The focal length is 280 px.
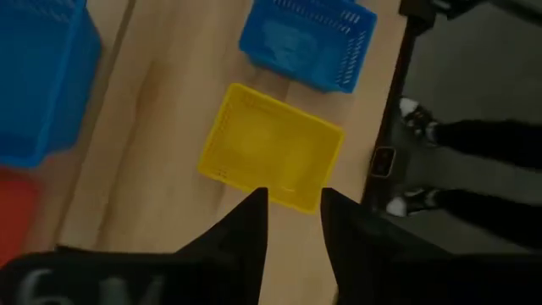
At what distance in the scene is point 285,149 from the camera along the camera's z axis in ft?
1.259

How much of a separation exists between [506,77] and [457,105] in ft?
1.085

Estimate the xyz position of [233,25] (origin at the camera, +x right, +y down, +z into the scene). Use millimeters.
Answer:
(-55, -179, 378)

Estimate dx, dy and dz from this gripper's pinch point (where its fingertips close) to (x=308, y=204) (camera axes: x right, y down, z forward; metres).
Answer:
(0.035, 0.044, 0.238)

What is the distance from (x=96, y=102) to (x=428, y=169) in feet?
4.516

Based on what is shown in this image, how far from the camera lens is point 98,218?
344mm

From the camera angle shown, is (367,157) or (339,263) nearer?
(339,263)

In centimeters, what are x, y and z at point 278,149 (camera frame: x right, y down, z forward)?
(0.7, -0.8, 38.2)

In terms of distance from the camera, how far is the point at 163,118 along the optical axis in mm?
360

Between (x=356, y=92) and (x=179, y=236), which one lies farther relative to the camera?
(x=356, y=92)

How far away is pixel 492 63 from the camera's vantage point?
142.5cm

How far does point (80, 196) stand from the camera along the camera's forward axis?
1.120ft

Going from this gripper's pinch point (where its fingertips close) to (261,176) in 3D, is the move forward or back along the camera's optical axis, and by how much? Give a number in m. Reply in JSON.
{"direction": "forward", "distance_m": 0.268}

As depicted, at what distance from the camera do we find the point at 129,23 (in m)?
0.357

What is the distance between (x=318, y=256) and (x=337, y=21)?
12.99 inches

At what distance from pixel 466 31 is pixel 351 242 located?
5.845ft

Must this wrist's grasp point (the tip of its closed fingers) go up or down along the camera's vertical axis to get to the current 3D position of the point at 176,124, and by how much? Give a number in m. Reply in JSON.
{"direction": "up", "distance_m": 0.059}

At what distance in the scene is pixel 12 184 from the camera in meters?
0.326

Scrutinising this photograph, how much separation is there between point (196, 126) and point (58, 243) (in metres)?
0.223

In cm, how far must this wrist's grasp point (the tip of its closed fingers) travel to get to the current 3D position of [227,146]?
27.3

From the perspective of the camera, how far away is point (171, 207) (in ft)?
1.176

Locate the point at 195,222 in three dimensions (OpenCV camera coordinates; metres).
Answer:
(-0.103, 0.089, 0.363)

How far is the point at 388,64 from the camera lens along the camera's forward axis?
16.35 inches

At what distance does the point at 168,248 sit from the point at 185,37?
0.281m
